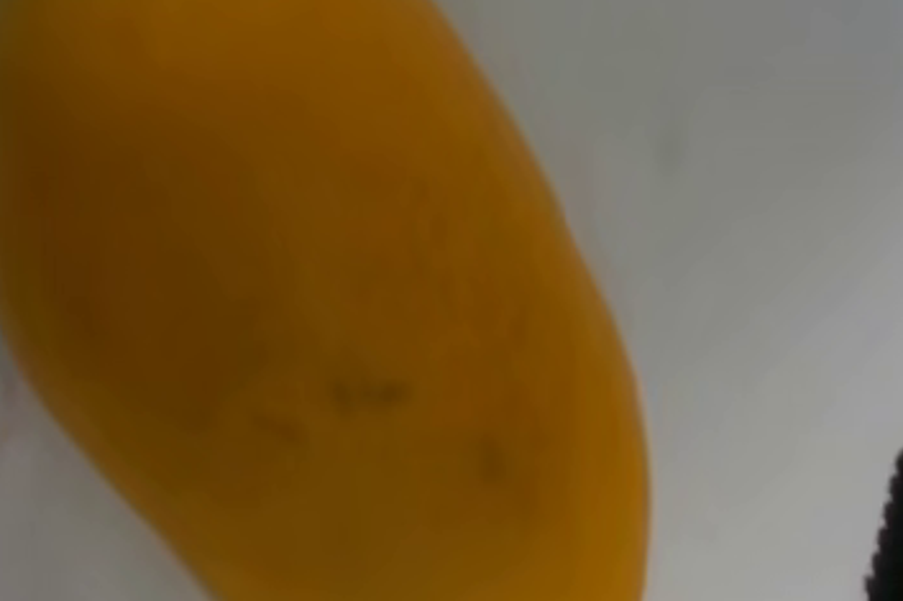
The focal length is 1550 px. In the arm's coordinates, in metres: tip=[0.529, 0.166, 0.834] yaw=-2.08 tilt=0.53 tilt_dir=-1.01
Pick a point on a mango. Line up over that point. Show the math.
Mango: at (290, 308)
Going straight down, the gripper lands at: (112, 476)
Offset right in the picture ≈ 0.015 m
Offset up in the picture ≈ 0.019 m
Picture right, in the arm's axes = (cos(yaw), sin(yaw)) = (cos(-2.08), sin(-2.08)) = (-0.487, -0.873)
Picture up, in the arm's axes = (-sin(yaw), cos(yaw)) = (0.873, -0.487)
Move = offset right × picture right + offset up × picture up = 0.015 × (-0.487, -0.873) + 0.019 × (0.873, -0.487) = (0.009, -0.022) m
Goal = tip + move = (0.529, 0.166) + (0.009, -0.022) = (0.538, 0.144) m
Distance to move = √(0.009² + (-0.022)²) = 0.024 m
Already lined up (within 0.02 m)? 0.024 ≥ 0.02, so no
